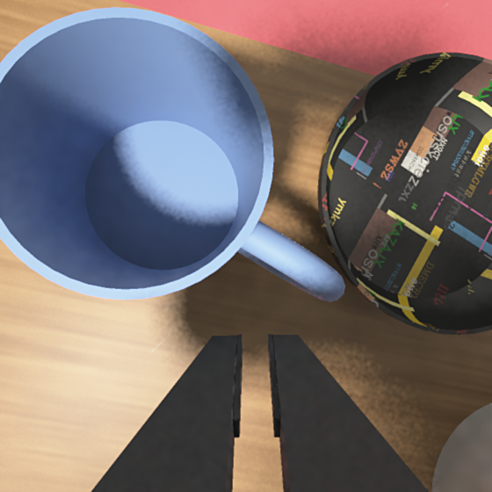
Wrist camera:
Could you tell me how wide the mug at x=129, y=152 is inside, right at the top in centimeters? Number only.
6.9
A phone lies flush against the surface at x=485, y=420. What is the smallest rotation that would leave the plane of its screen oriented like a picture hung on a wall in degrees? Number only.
2
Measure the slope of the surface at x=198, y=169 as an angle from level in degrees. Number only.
0
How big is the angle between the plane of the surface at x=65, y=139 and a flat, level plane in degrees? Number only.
88
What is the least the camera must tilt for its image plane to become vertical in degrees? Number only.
84
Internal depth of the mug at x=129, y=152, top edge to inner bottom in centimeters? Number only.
6.2
